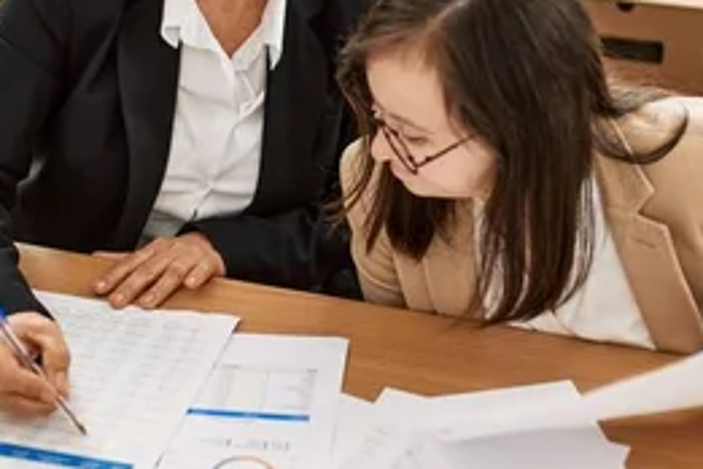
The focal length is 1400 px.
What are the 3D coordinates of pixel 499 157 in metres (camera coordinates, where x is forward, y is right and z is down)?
(1.22, 0.13, -0.07)

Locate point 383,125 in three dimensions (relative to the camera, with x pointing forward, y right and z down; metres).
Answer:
(1.24, 0.03, -0.10)

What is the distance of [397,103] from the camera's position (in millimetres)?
1216

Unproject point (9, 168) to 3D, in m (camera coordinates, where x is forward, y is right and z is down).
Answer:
(1.59, -0.39, -0.08)

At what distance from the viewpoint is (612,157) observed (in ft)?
4.37

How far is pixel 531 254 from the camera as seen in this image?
1.28 meters

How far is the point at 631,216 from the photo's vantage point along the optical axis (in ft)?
4.42

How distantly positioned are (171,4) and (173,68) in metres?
0.08

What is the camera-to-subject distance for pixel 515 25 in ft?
3.90

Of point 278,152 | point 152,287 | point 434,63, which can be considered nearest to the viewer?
point 434,63

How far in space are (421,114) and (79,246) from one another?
0.68 metres

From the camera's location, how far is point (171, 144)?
166cm

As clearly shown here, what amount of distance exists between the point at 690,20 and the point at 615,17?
12cm

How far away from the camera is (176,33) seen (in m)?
1.62

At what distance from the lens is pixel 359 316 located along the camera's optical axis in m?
1.38

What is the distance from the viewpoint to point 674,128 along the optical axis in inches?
52.5

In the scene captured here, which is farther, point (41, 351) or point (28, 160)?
point (28, 160)

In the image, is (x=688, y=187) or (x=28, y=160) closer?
(x=688, y=187)

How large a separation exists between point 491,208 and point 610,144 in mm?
142

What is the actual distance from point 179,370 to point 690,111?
55 cm

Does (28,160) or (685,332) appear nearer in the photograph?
(685,332)

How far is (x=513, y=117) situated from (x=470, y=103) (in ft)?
0.13

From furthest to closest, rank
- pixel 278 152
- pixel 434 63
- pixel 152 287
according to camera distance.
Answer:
pixel 278 152 → pixel 152 287 → pixel 434 63
